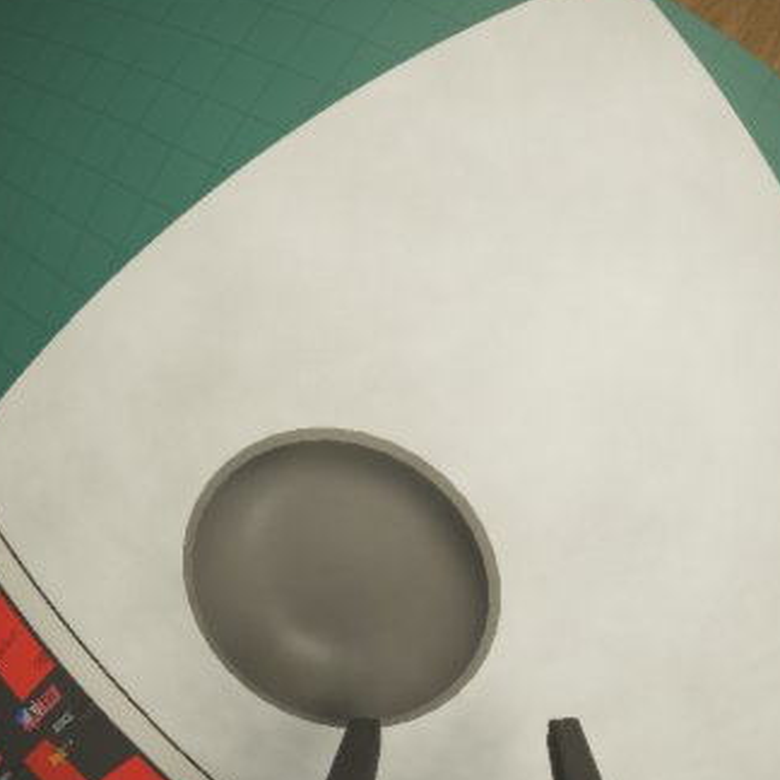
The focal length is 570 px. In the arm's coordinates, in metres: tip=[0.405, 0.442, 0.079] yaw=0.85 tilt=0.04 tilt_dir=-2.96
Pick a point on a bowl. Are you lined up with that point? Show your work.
Bowl: at (340, 576)
Where the gripper would land: (467, 667)
Gap right in the image ≈ -0.037 m
Gap up in the image ≈ 0.017 m
Image right, in the arm's axes = (cos(yaw), sin(yaw)) = (cos(0.85), sin(0.85)) = (0.660, 0.751)
Image up, in the arm's axes = (-sin(yaw), cos(yaw)) = (-0.751, 0.660)
Move = gap right × image right + gap up × image up = -0.037 × (0.660, 0.751) + 0.017 × (-0.751, 0.660) = (-0.037, -0.017) m
New position = tip + move = (0.405, 0.442) + (-0.037, -0.017) = (0.368, 0.425) m
Distance to move = √((-0.037)² + (-0.017)²) = 0.041 m
Lined up (within 0.02 m)? 0.041 ≥ 0.02, so no
